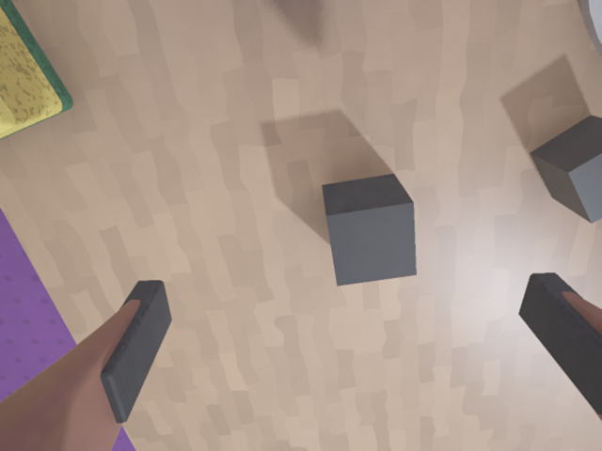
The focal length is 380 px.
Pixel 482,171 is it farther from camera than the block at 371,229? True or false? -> true
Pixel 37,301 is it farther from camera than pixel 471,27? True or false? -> true
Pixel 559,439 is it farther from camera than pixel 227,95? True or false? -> true
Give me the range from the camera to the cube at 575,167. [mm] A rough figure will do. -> 122
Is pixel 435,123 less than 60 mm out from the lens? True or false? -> false
